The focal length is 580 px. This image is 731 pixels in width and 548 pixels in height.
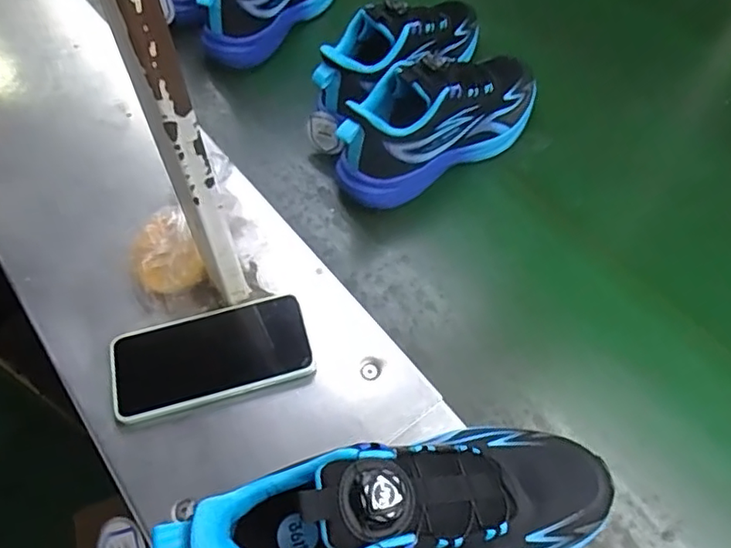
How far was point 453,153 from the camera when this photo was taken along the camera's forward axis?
0.601m

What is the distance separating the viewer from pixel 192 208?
1.334 ft

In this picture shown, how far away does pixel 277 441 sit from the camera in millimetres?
459

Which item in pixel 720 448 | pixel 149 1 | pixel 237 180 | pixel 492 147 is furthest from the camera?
pixel 492 147

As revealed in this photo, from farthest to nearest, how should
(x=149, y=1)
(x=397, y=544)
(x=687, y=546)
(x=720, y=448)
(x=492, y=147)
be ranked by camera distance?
(x=492, y=147) > (x=720, y=448) > (x=687, y=546) > (x=397, y=544) > (x=149, y=1)

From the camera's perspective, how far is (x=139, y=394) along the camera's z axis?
1.490ft

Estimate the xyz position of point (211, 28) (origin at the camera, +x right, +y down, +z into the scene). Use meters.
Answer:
(-0.179, -0.286, 0.673)

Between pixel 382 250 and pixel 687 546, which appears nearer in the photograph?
pixel 687 546

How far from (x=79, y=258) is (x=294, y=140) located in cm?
25.7

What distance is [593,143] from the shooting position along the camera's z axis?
63.8 cm

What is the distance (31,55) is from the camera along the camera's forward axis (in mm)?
725

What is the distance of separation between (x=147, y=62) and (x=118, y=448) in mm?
293

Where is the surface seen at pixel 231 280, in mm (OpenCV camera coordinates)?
(-111, 5, 481)

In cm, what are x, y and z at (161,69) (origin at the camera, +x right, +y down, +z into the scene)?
(-10.6, -10.6, 30.1)

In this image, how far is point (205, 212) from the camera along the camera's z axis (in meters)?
0.406

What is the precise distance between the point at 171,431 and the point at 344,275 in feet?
0.672

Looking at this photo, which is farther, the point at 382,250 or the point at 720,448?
the point at 382,250

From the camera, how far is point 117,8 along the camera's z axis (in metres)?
0.274

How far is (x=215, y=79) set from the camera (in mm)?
699

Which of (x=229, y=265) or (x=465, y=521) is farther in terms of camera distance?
(x=229, y=265)

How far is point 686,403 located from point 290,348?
1.108 feet

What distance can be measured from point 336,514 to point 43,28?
27.85 inches

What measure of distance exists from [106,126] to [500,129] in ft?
1.434
